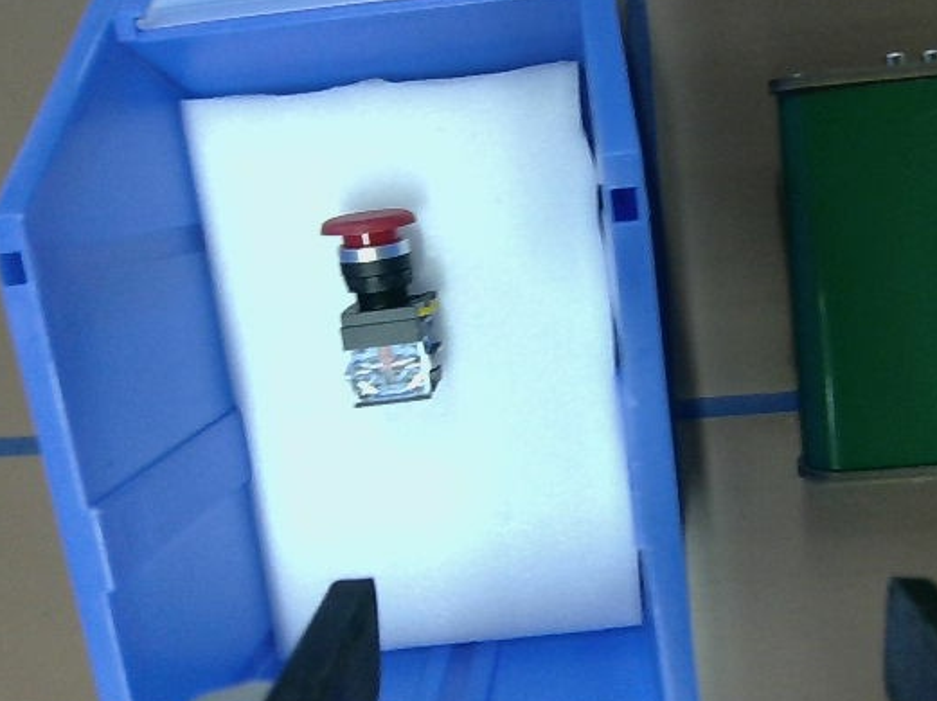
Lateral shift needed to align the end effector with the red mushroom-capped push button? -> Something like 9.4 cm left.
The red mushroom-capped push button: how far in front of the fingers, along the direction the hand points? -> About 17.2 cm.
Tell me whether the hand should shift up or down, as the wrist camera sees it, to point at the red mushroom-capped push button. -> Up from the camera's view.
